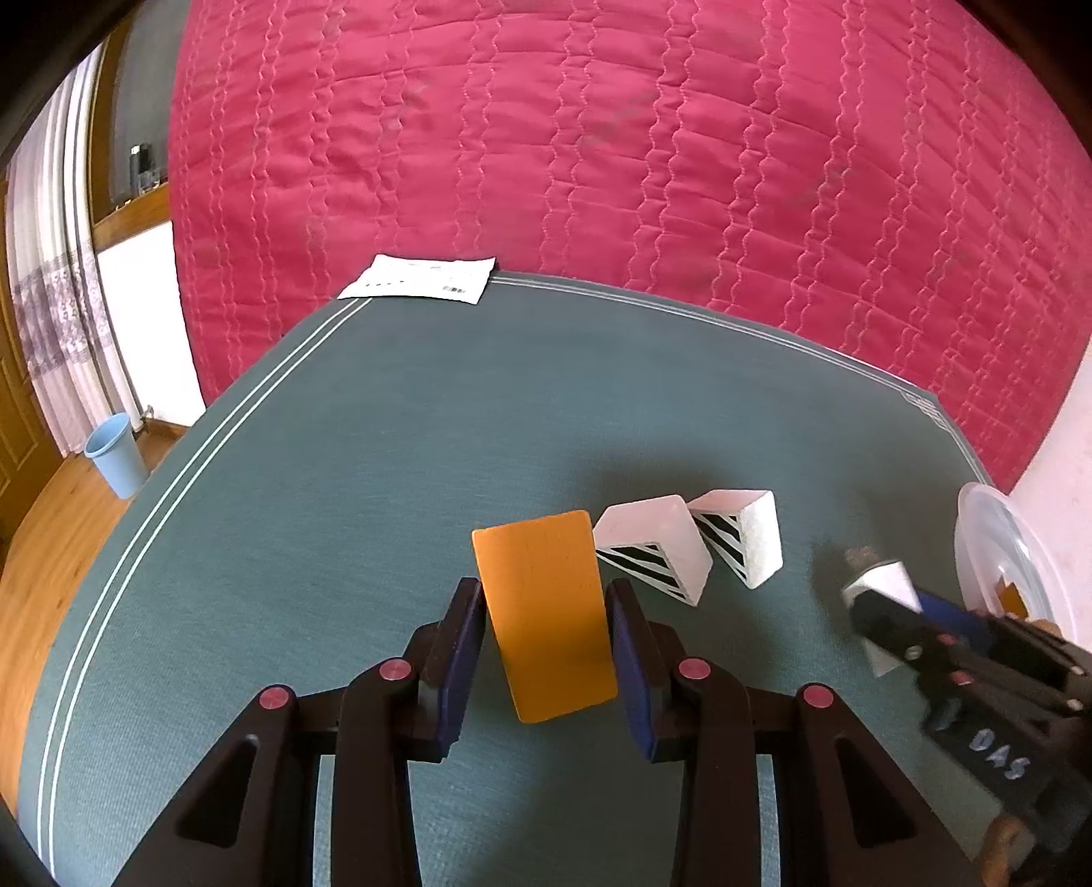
Please determine how far apart the orange block near (540, 571) and the white paper near (430, 278) are.
A: 0.75m
B: 0.38m
C: 1.48m
B
